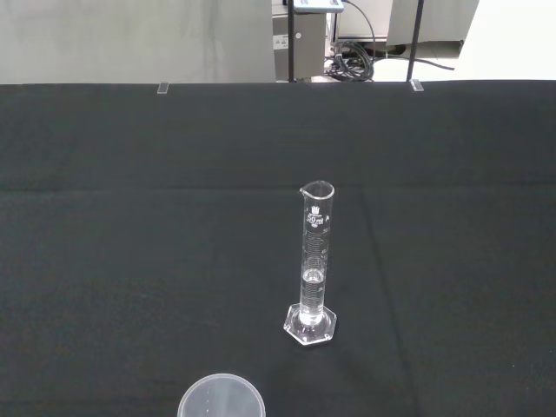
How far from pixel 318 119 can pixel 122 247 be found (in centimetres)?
43.2

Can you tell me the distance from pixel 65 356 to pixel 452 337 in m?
0.424

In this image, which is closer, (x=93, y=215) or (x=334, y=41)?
(x=93, y=215)

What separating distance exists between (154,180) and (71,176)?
0.415 ft

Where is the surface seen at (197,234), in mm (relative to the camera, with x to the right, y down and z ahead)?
(-113, 35, 722)

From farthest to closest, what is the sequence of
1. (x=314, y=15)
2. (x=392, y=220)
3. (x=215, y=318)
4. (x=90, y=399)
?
(x=314, y=15) > (x=392, y=220) > (x=215, y=318) > (x=90, y=399)

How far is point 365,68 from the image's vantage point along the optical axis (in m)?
2.633

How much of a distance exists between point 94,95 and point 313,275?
67.1 centimetres

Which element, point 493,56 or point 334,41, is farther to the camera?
point 334,41

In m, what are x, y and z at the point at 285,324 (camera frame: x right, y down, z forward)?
(0.006, 0.131, 0.603)

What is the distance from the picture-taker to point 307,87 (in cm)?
104.6

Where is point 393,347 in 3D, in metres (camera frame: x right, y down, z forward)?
(0.125, 0.153, 0.587)

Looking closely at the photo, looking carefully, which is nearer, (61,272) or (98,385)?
(98,385)

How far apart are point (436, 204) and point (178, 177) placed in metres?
0.390

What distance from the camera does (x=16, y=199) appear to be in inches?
30.62

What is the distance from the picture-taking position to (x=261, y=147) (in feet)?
2.909

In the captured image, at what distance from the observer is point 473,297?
0.643 m

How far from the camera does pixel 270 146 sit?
0.889 meters

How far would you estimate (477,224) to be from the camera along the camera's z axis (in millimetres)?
743

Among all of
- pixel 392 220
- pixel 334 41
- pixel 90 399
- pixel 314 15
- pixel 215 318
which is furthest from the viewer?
pixel 334 41

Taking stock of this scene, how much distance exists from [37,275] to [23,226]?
10.5 cm

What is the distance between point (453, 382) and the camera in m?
0.556

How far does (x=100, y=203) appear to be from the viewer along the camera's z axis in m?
0.770
